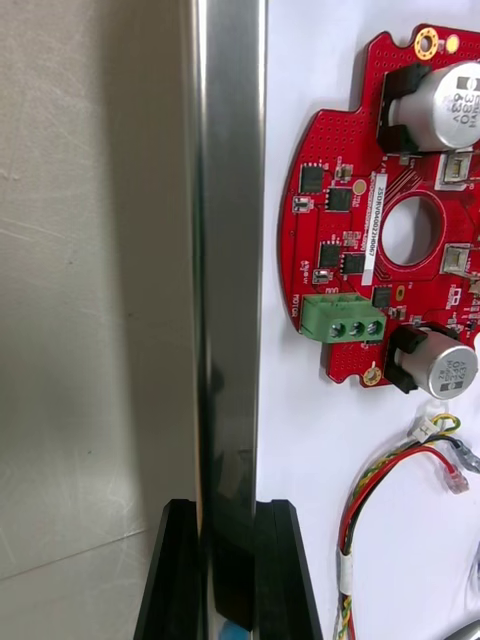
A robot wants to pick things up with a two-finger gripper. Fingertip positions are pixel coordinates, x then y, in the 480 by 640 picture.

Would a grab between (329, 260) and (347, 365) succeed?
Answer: Yes

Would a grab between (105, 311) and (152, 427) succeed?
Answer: No

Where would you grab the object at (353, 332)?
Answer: [[332, 257], [340, 369]]

